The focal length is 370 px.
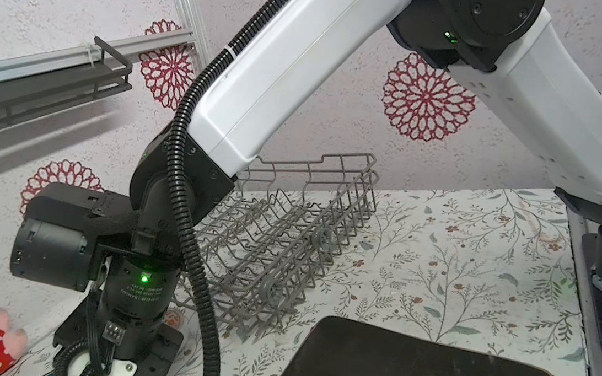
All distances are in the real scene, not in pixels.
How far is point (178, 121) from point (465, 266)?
461 millimetres

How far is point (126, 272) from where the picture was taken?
263mm

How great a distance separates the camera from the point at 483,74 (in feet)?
1.049

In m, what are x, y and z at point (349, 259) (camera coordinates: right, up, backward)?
(0.073, -0.109, -0.622)

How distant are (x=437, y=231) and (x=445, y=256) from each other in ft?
0.236

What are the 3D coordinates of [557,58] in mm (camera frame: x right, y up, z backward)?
(195, 94, -321)

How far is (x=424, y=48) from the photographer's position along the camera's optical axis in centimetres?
32.7

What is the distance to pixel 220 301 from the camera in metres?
0.577

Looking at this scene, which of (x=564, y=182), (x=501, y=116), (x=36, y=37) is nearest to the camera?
(x=501, y=116)

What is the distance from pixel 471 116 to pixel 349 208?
28.1 cm

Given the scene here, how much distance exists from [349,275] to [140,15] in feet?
2.303

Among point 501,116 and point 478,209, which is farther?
point 478,209

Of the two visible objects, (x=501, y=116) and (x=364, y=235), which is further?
(x=364, y=235)

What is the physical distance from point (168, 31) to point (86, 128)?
32.8 cm

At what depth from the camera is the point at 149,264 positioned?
0.266 meters

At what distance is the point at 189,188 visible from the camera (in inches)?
9.77

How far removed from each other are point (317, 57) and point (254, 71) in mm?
45

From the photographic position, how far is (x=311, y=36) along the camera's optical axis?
0.256 metres

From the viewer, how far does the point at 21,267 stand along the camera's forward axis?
0.239 meters

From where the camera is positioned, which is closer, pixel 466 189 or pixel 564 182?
pixel 564 182

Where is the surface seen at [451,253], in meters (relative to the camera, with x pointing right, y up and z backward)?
(0.217, -0.092, -0.587)

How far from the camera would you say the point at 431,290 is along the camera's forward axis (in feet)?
1.711

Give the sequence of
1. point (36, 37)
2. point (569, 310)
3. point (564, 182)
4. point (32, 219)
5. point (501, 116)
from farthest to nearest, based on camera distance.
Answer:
1. point (36, 37)
2. point (569, 310)
3. point (564, 182)
4. point (501, 116)
5. point (32, 219)
